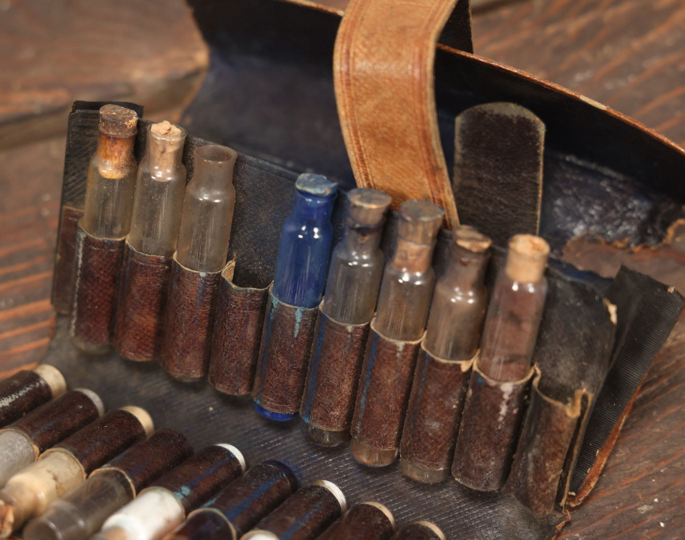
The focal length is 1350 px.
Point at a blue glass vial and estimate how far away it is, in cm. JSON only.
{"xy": [306, 243], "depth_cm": 28.8}
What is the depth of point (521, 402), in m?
0.28
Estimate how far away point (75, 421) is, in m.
0.31
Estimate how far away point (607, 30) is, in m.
0.40
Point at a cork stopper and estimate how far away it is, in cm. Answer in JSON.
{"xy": [526, 258], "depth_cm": 26.5}
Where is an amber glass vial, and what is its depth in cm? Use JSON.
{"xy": [445, 361], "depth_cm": 27.9}
